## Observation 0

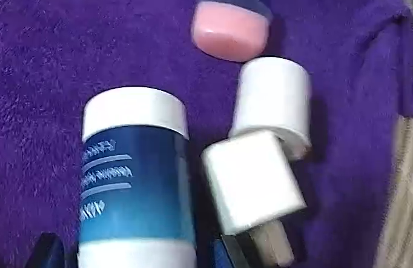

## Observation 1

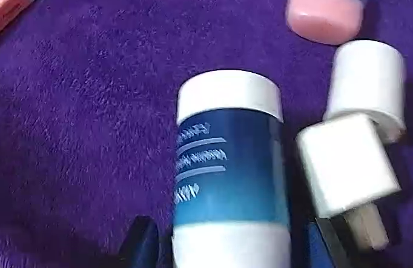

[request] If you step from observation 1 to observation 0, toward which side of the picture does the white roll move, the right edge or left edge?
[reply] left edge
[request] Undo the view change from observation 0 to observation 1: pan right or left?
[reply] right
